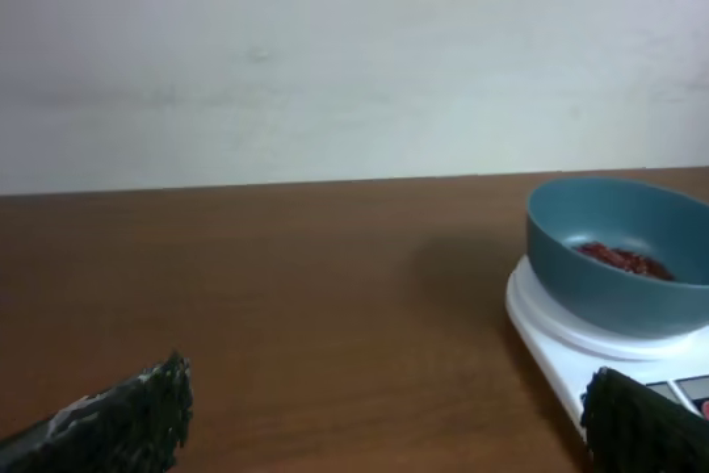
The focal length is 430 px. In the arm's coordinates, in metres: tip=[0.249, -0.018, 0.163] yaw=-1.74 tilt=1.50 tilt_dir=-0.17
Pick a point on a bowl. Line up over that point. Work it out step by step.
Bowl: pixel (634, 216)
Going straight down, the gripper lands: below the picture
Error right in the picture ≈ 0.219 m
Error up in the picture ≈ 0.281 m
Picture right, in the arm's axes = (cos(yaw), sin(yaw)) = (cos(-1.74), sin(-1.74)) = (-0.168, -0.986)
Picture up, in the arm's axes = (-sin(yaw), cos(yaw)) = (0.986, -0.168)
Move = error right × picture right + error up × picture up = 0.219 × (-0.168, -0.986) + 0.281 × (0.986, -0.168) = (0.240, -0.263) m
Goal = tip + move = (0.249, -0.018) + (0.240, -0.263) = (0.489, -0.281) m
Length of the move = √(0.240² + (-0.263)²) = 0.356 m
Already lined up (within 0.02 m)? 0.356 ≥ 0.02, so no
